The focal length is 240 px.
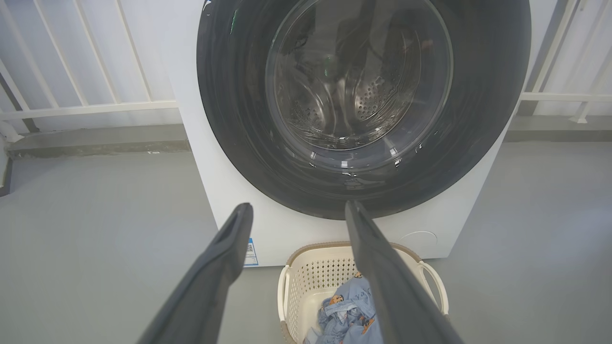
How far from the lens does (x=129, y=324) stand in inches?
19.20

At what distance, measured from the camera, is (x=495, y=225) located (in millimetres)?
706

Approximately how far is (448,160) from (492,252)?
42.6 cm

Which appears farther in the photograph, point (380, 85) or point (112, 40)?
point (112, 40)

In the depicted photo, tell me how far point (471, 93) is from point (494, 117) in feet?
0.170

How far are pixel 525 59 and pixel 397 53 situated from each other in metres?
0.169

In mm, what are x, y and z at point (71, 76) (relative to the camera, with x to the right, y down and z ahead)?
(-1087, -425, 1045)

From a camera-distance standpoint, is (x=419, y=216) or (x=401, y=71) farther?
(x=419, y=216)

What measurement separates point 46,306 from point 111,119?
102.0 cm

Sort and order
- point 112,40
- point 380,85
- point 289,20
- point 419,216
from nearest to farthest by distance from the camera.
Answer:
point 289,20 → point 380,85 → point 419,216 → point 112,40

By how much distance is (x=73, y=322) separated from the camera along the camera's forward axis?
0.484 m

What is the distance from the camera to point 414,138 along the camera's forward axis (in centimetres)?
42.4

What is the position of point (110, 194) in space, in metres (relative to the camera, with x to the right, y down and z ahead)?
(-0.734, 0.105, 0.873)

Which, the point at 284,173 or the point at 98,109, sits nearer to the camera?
the point at 284,173

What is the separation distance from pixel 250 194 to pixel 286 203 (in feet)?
0.259

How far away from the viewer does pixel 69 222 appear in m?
0.746

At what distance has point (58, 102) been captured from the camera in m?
1.112

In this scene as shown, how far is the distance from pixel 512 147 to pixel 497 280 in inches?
36.22

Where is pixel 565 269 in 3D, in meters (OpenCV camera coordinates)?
(0.663, 0.260, 0.560)

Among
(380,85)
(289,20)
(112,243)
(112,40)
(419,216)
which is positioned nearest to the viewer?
(289,20)

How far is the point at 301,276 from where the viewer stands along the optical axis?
1.688ft

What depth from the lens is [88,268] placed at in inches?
23.75

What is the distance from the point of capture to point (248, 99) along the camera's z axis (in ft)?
1.198
